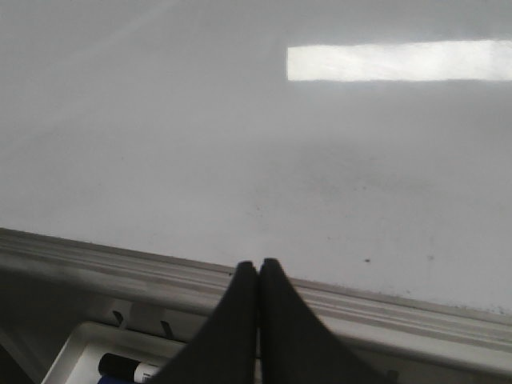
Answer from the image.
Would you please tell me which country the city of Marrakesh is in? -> Morocco
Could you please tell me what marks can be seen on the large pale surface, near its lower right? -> A few small dark specks
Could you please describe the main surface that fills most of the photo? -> A glossy, whiteboard-like surface
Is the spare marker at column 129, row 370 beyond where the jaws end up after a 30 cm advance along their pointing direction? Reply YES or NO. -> NO
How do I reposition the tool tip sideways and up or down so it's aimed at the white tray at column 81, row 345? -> 13.7 cm left, 15.4 cm down
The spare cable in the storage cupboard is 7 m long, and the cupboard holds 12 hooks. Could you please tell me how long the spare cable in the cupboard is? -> 7 m
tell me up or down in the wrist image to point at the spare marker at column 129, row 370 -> down
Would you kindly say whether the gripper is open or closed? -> Closed
